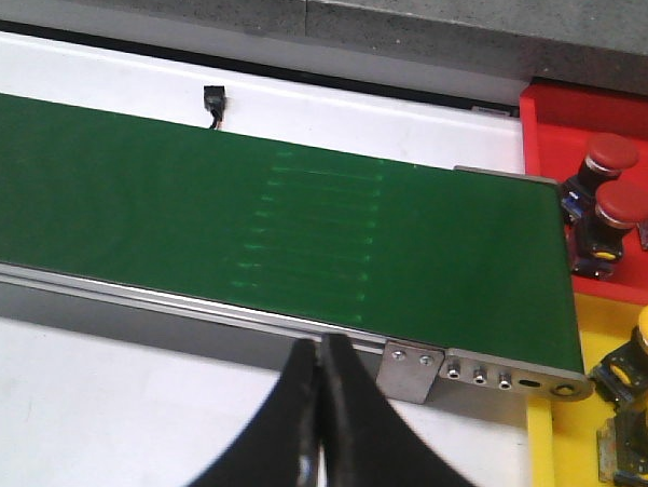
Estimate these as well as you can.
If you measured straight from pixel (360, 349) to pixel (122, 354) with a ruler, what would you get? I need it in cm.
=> They're about 16.5 cm apart.
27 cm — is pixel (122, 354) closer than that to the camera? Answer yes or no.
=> No.
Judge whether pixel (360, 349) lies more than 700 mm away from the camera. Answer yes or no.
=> No.
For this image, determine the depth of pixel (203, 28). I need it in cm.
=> About 54.8 cm from the camera.
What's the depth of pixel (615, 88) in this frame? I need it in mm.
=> The depth is 489 mm.
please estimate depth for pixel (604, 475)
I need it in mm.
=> 319 mm, roughly.
